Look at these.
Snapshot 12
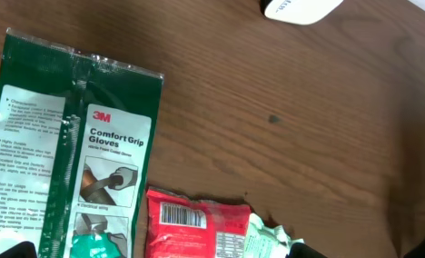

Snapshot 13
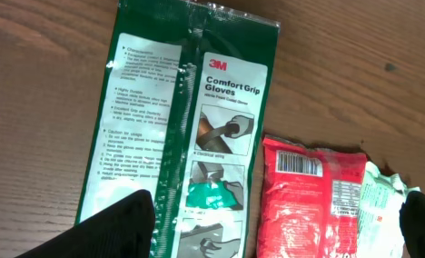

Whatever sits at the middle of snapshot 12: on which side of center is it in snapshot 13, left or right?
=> right
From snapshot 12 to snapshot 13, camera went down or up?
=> down
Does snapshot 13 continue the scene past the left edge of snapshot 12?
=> yes
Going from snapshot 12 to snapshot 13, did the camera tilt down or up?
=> down
